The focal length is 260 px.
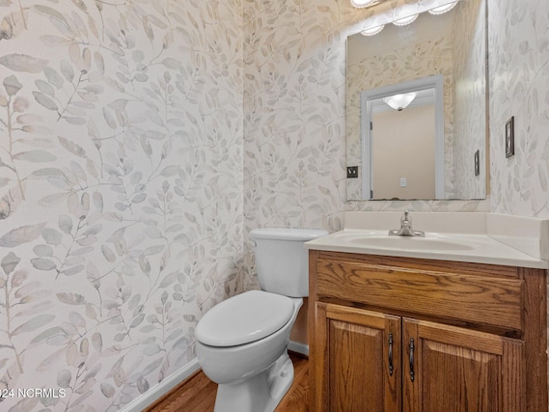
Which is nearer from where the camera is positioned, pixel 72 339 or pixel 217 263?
pixel 72 339

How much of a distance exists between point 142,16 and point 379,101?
122 centimetres

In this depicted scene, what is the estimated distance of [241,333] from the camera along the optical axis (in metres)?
1.00

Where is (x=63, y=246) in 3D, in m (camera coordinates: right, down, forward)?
(-0.74, 0.14, 0.94)

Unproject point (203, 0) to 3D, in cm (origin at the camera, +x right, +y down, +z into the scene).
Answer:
(-40, -117, 149)

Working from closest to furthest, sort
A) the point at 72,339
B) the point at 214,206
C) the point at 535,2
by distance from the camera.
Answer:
the point at 535,2, the point at 72,339, the point at 214,206

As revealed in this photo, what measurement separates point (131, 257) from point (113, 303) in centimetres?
19

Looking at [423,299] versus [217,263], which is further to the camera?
[217,263]

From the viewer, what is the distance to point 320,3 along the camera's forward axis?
5.03 ft

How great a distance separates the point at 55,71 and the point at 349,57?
1359 millimetres

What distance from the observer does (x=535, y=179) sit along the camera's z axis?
0.70 m

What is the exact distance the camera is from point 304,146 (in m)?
1.59

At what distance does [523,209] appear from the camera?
790 millimetres

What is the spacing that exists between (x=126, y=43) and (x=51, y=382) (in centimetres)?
131

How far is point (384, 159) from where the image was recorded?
1382 mm

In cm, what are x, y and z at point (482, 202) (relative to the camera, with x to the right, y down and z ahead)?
(98, -2, 116)

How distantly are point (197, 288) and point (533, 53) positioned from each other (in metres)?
1.66

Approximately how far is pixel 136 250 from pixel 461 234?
1.49m

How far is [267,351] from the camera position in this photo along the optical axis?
3.35ft

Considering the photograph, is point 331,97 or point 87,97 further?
point 331,97

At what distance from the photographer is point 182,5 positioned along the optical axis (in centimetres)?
137

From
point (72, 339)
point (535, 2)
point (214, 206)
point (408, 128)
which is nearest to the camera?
point (535, 2)

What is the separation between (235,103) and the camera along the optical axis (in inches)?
68.3
